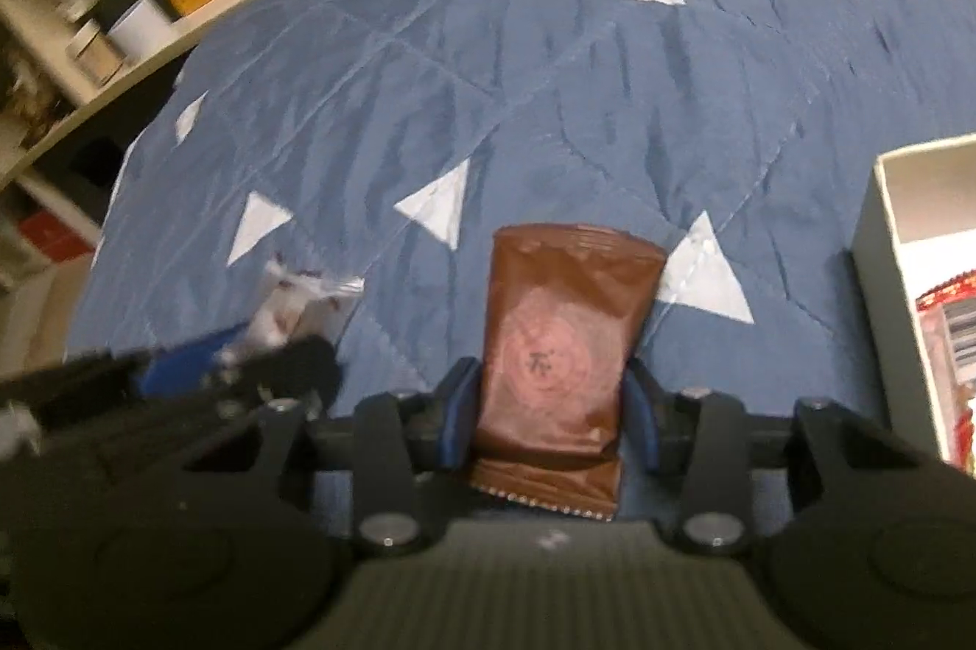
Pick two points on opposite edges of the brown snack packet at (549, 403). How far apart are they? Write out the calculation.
Physical size ≈ 7.4 cm
Endpoints: (530, 505), (584, 224)
Apparent size = √((584 − 530)² + (505 − 224)²) = 286 px
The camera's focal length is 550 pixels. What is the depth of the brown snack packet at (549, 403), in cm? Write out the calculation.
Depth = focal length × physical size / apparent size = 550 × 7.4 / 286 = 14.2 cm
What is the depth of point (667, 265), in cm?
18.4
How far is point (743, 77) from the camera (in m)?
0.211
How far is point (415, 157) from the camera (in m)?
0.232
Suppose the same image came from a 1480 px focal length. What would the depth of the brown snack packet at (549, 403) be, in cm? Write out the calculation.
Depth = focal length × physical size / apparent size = 1480 × 7.4 / 286 = 38.3 cm
